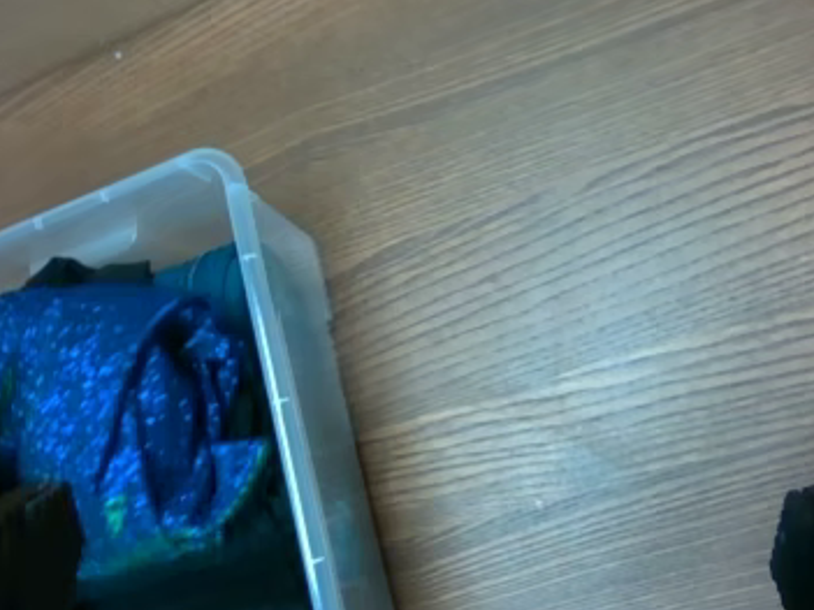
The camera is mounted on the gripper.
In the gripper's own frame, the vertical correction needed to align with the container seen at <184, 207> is 10cm down.
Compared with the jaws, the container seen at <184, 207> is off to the left.
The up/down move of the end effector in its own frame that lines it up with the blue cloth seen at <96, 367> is 15cm down.
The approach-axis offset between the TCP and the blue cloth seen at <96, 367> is 27cm.
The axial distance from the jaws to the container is 36cm.
